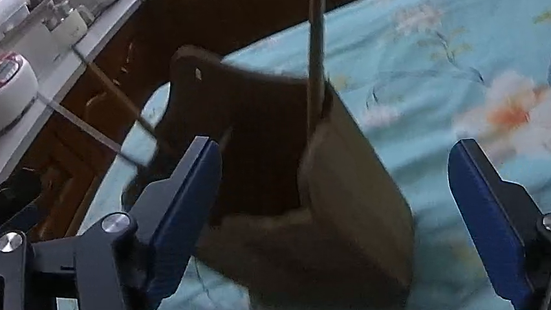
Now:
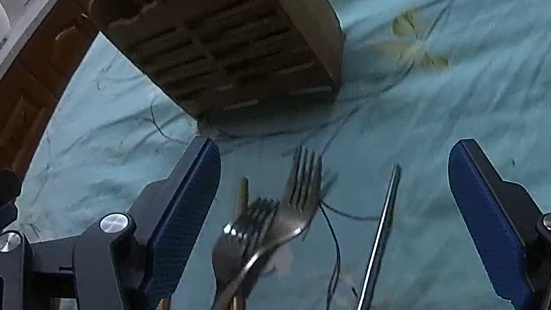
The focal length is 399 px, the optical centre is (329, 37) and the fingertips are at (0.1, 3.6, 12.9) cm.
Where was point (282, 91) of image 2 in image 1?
[345, 291]
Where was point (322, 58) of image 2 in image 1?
[396, 272]
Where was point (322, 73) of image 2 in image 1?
[391, 280]
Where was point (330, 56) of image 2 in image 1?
[400, 261]
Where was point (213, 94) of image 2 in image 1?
[269, 283]
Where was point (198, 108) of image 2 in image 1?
[250, 287]
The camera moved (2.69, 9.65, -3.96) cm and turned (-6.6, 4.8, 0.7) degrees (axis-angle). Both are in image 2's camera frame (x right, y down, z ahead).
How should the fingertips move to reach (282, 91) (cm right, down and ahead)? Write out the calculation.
In image 1: (345, 291)
Lens distortion: too large to triangulate
Depth ≈ 27.3 cm
Right of the camera = (x - centre x) · depth / focal length = (282 - 329) · 27.3 / 399 = -3.2 cm
Down from the camera = (y - centre y) · depth / focal length = (91 - 37) · 27.3 / 399 = 3.7 cm
From the fingertips = (right, down, depth) - fingertips = (-3.2, 3.7, 27.3) - (0.1, 3.6, 12.9) = (-3.3, 0.1, 14.4) cm
Between the fingers? no
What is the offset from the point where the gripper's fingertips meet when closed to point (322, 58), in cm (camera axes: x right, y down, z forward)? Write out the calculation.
In image 1: (396, 272)
Lens distortion: too large to triangulate
Depth ≈ 25.2 cm
Right of the camera = (x - centre x) · depth / focal length = (322 - 329) · 25.2 / 399 = -0.4 cm
Down from the camera = (y - centre y) · depth / focal length = (58 - 37) · 25.2 / 399 = 1.3 cm
From the fingertips = (right, down, depth) - fingertips = (-0.4, 1.3, 25.2) - (0.1, 3.6, 12.9) = (-0.5, -2.3, 12.3) cm
Between the fingers? no
